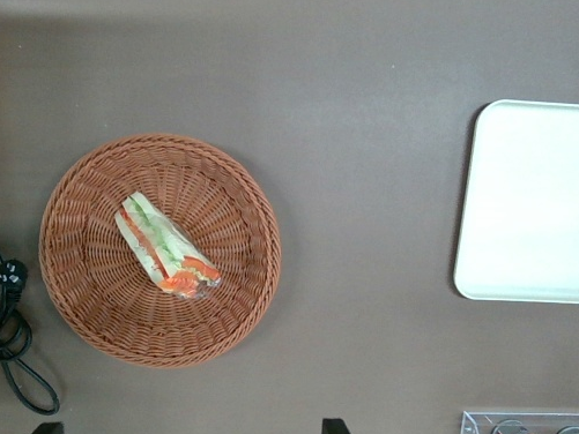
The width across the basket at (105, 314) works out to 29.9 cm.
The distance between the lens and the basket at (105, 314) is 58.4 cm.
